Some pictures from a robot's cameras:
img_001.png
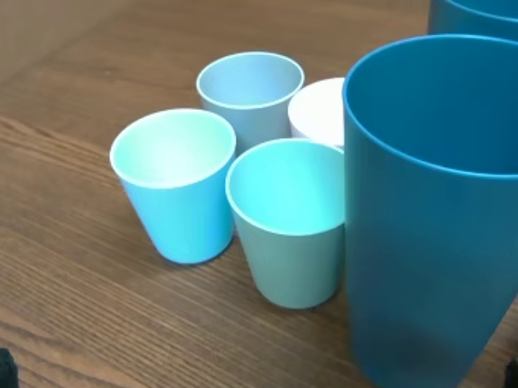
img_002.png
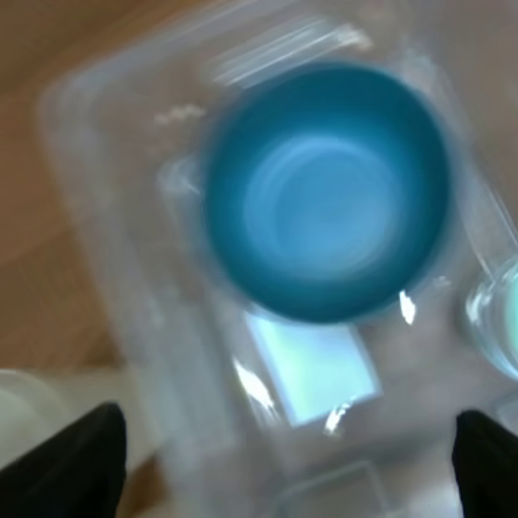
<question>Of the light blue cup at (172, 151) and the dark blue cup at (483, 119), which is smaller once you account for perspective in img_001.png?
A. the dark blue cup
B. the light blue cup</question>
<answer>B. the light blue cup</answer>
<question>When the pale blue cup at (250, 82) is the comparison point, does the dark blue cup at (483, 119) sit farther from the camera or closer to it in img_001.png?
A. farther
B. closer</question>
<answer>B. closer</answer>
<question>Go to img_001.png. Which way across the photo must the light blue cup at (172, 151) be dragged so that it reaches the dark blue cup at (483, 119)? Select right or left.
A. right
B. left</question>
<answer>A. right</answer>
